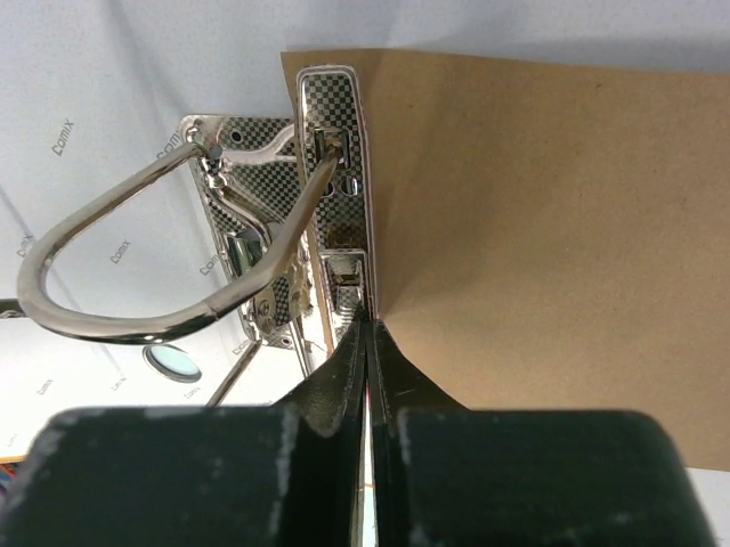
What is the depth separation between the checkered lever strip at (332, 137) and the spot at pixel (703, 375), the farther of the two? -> 2.8 cm
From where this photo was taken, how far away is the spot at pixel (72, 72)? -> 10.9 cm
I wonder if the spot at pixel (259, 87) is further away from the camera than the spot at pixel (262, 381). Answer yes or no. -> No
